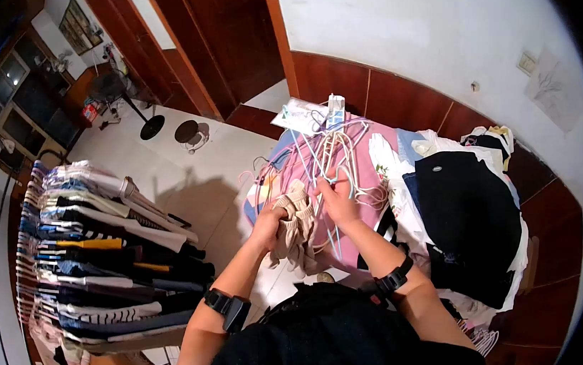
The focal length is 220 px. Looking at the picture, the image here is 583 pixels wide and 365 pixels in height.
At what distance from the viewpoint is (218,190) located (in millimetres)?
1846

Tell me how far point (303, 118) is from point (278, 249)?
1.952 ft

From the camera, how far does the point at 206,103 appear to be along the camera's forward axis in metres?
1.849

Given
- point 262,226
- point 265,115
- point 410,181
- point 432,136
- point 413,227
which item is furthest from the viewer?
point 265,115

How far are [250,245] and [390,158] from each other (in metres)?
0.637

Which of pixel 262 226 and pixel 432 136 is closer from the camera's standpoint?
pixel 262 226

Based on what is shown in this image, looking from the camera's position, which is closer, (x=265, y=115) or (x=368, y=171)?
(x=368, y=171)

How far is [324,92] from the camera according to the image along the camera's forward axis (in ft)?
3.652

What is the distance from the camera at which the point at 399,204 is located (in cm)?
66.7

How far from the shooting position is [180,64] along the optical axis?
1436 millimetres

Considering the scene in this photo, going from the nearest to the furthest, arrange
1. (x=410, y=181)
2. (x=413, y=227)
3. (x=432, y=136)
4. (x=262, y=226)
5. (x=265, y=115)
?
(x=262, y=226), (x=413, y=227), (x=410, y=181), (x=432, y=136), (x=265, y=115)

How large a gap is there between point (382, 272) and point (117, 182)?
1.001m

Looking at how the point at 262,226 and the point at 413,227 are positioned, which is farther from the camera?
the point at 413,227

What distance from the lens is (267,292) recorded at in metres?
1.307

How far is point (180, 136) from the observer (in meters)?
1.942

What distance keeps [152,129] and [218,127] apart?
1.059 m

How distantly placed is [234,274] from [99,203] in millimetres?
662

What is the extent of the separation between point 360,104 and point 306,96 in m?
0.317

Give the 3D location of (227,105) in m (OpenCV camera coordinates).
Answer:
(-0.640, -0.783, 2.060)

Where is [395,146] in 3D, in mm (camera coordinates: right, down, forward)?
(430, -151, 822)

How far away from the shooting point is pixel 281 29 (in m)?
0.869

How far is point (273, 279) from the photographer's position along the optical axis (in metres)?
1.342

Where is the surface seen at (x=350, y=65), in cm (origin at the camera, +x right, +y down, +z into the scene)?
(28.1, -53.6, 87.8)
